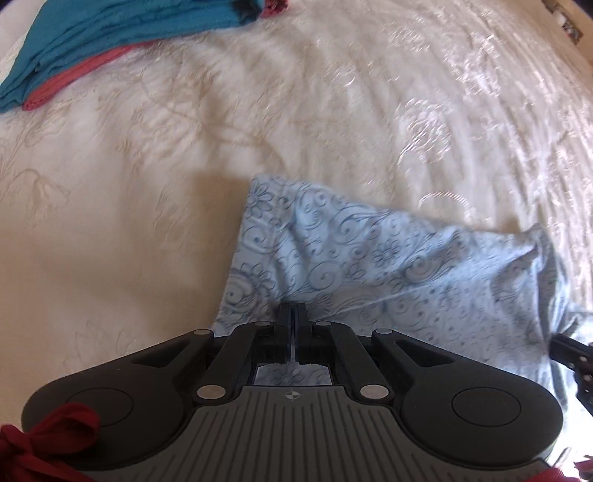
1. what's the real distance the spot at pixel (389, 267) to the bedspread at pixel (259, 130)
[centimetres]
11.7 centimetres
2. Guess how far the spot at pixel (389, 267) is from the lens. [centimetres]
14.7 centimetres
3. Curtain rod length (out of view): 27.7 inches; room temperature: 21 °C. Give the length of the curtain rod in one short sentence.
The curtain rod is 27.7 inches long.
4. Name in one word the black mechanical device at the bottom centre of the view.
Gripper
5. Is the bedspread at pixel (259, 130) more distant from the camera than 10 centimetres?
yes
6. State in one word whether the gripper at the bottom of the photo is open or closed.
Closed
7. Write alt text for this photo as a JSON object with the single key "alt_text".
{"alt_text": "A black gripper over a light blue cloth with a swirling floral pattern, lying on a cream bedspread near folded teal and red fabric."}
